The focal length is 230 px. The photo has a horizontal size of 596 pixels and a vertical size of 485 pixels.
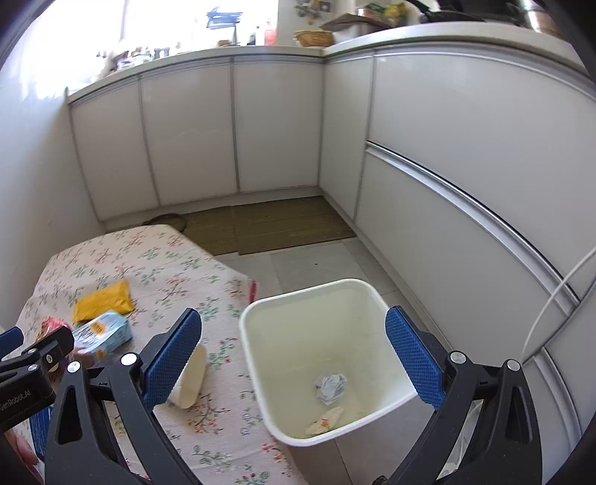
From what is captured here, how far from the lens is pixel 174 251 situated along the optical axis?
443mm

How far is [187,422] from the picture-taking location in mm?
188

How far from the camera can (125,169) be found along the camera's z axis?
796 mm

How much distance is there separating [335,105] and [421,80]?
19.12 inches

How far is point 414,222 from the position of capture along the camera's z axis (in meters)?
0.530

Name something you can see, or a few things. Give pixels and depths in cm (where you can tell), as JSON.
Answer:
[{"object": "small wrapper", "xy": [324, 422], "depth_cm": 36.7}, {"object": "bin", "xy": [257, 354]}, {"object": "white cable", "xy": [551, 297]}, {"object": "crumpled paper ball", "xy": [330, 386], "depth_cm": 41.2}, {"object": "brown floor mat", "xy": [268, 224], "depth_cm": 99.8}]

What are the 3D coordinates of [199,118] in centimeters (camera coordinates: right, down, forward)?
(-39.3, -53.5, 79.2)

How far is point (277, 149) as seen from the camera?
0.980 meters

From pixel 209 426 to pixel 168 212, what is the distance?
41.50 inches

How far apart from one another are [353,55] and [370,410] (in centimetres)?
101.9

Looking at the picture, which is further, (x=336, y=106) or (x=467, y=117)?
(x=336, y=106)

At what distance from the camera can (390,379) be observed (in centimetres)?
31.8

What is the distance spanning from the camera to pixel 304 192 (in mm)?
1171

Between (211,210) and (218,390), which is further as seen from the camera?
(211,210)

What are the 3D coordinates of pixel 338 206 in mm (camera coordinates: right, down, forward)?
(211, -191, 1053)

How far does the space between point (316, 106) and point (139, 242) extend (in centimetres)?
89.2

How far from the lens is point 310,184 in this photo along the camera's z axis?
1.136 m

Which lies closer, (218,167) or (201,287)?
(201,287)
